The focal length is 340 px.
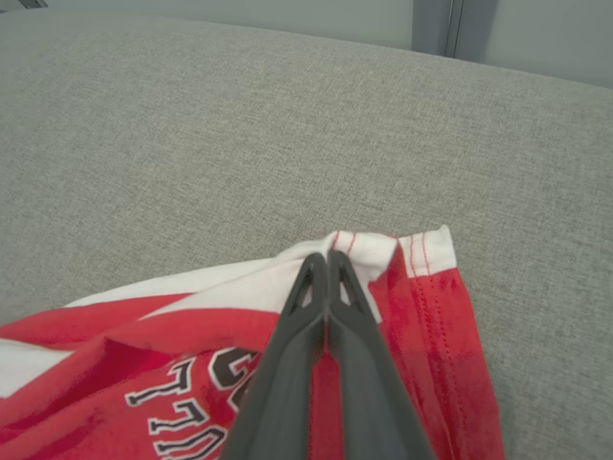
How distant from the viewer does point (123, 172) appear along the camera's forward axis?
0.679 ft

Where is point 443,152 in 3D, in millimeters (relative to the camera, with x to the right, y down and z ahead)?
(71, -40, 175)

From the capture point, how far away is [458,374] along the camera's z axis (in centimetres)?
11.6

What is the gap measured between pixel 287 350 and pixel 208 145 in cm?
16.3

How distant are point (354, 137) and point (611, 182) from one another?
0.408 feet

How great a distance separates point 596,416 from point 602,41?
19.27 inches

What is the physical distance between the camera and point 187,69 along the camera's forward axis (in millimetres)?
242

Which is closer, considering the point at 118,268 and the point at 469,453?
the point at 469,453

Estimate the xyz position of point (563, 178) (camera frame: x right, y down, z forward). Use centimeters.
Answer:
(12.2, -2.4, 15.7)

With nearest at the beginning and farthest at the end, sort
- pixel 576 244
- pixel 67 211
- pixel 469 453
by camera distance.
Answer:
pixel 469 453
pixel 576 244
pixel 67 211

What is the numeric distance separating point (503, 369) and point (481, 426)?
0.080 feet

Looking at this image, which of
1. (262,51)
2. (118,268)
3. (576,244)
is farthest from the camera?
(262,51)

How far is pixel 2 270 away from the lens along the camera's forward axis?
0.197m

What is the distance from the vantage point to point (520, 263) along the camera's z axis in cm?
14.3

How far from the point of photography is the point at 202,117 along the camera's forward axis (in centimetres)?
21.5

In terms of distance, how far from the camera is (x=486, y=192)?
0.527 ft

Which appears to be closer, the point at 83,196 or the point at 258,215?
the point at 258,215

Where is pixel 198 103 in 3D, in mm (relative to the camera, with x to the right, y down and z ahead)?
(-70, -82, 222)

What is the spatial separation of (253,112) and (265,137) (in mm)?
24

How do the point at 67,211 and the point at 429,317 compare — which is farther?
the point at 67,211

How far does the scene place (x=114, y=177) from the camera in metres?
0.206

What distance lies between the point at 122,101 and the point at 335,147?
0.159 m

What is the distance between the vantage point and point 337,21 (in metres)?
0.534
